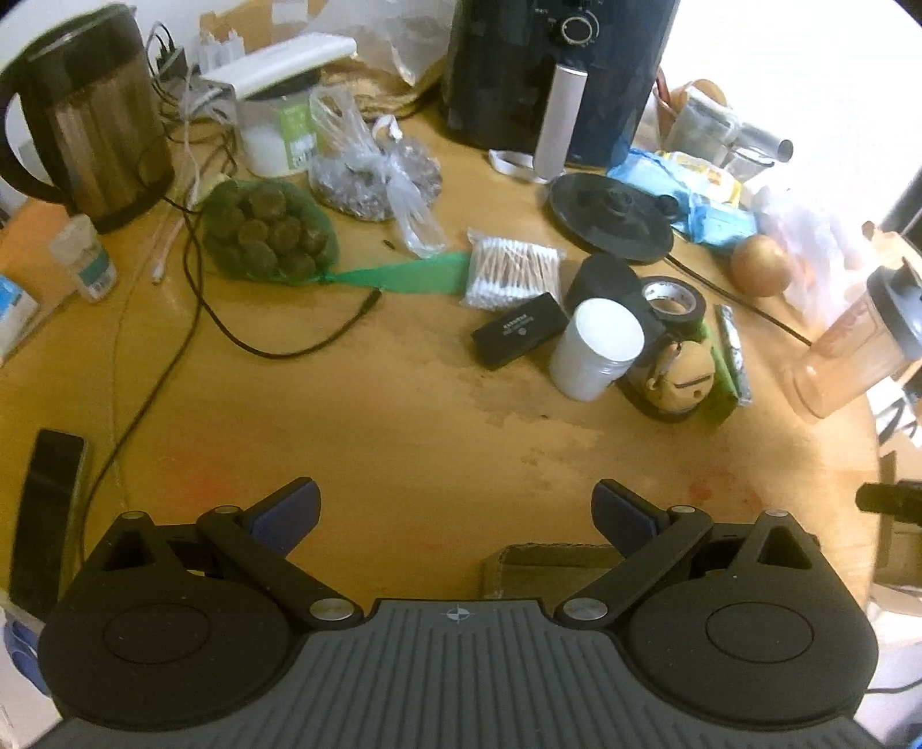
| shallower of the onion and the round wooden table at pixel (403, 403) | The round wooden table |
| estimated width of the flat black box | 3.2 cm |
| required jaw opening for the white-lidded jar | 4.7 cm |
| foreground pick, the black tape roll vs the flat black box | The flat black box |
| Euclidean the round wooden table–the tan plush case at pixel (682, 375) | 18.9 cm |
